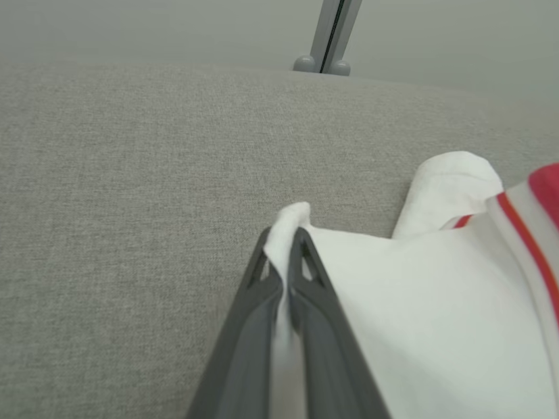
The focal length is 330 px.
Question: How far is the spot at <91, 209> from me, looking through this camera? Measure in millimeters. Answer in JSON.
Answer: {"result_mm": 160}

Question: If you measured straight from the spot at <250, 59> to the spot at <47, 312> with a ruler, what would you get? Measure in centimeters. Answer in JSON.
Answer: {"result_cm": 56.8}

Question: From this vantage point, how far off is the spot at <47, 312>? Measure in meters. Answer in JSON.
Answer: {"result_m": 0.126}

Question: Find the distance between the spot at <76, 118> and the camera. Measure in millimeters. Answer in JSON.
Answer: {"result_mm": 205}

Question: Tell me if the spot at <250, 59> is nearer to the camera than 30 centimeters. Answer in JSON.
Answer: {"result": false}

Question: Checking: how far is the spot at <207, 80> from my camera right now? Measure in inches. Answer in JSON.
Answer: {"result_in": 10.8}

